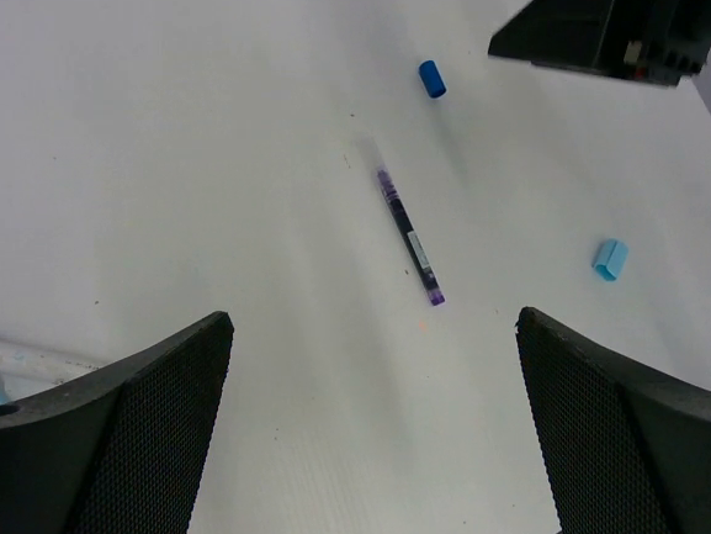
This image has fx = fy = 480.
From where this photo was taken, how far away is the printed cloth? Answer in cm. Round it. No printed cloth in view, so I can't say.
Work out how far point column 248, row 27 is from point column 677, row 331. Answer in cm. Round it. 48 cm.
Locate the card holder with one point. No card holder in view, so I can't say.
Can you estimate how far the pen at column 408, row 236 is from point column 164, row 230? Answer in cm. Round it. 17 cm.
